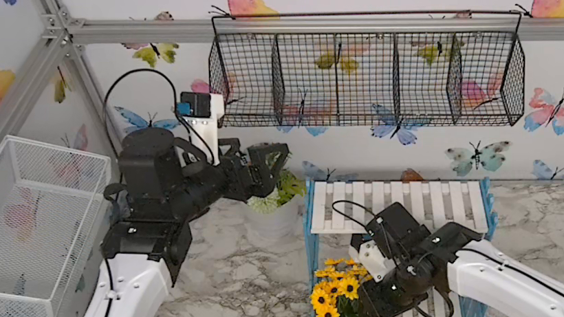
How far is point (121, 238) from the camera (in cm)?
57.0
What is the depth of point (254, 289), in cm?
105.2
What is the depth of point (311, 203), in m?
0.819
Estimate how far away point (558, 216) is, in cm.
117.6
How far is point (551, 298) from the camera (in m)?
0.547
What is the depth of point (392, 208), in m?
0.719
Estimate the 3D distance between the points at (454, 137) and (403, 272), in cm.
58.0
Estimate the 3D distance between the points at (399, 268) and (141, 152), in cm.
37.4
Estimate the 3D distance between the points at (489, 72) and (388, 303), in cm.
51.1
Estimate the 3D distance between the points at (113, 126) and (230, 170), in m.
0.601
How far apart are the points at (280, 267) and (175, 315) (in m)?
0.227
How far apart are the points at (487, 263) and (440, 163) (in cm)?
66.3
